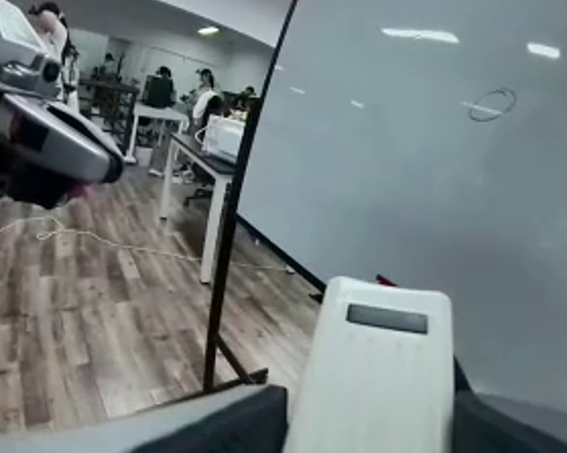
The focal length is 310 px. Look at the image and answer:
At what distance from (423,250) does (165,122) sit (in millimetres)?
5456

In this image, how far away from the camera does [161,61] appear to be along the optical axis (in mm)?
4842

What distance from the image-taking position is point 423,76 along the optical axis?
462 millimetres

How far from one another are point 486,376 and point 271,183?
2.149 feet

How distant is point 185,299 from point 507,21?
6.897 ft

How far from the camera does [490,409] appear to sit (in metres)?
0.064

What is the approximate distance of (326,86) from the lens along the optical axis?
657 mm

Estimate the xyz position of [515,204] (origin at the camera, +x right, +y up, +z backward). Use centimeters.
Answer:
(31.7, 3.5, -34.6)

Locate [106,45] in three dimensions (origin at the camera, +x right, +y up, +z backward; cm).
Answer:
(-291.2, 279.3, -443.0)

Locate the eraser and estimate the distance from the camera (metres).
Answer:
[362, 433], 0.078 metres

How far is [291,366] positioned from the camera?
65.05 inches

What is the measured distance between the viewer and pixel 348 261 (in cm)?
59.6

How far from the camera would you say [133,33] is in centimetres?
431.4

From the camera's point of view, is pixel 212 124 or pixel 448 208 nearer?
pixel 448 208

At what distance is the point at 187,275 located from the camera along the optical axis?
230.2 centimetres

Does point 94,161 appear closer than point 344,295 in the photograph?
No

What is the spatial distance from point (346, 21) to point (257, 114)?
14.42 inches

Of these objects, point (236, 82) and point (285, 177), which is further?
point (236, 82)
